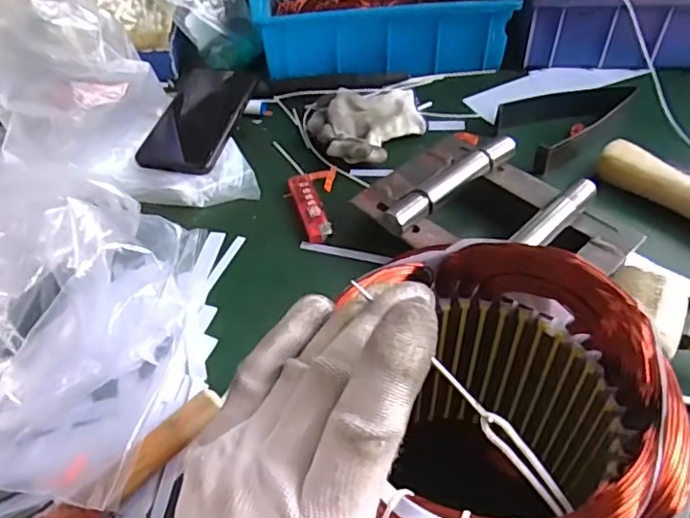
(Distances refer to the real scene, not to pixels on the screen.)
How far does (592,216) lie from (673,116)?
0.221 metres

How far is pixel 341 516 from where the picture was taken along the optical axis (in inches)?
6.15

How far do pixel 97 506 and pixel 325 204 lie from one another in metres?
0.301

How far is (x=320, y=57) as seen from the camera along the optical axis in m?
0.656

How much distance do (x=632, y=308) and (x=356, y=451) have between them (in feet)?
0.420

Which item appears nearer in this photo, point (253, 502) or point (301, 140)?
point (253, 502)

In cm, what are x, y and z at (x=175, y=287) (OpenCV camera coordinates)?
(-13.6, 2.3, 46.6)

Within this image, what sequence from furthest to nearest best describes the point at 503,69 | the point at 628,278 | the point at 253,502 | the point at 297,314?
the point at 503,69 → the point at 628,278 → the point at 297,314 → the point at 253,502

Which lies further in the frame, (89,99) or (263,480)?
(89,99)

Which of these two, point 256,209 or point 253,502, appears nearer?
point 253,502

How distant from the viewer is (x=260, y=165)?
0.573 metres

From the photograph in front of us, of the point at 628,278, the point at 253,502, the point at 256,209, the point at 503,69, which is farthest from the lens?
the point at 503,69

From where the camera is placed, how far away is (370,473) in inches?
6.17

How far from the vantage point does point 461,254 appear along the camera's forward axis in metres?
0.256

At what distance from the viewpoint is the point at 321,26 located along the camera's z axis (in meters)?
0.632

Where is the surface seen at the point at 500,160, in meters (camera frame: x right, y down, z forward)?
(0.136, -0.086, 0.507)

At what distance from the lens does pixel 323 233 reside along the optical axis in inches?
19.68

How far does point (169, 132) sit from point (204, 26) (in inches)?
6.66

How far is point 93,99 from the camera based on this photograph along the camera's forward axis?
0.471m

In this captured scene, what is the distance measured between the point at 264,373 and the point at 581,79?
23.48 inches

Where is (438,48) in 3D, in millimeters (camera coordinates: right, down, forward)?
(107, -240, 664)

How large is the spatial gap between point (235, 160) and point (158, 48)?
0.665 feet

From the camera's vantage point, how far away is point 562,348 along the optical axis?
257 millimetres
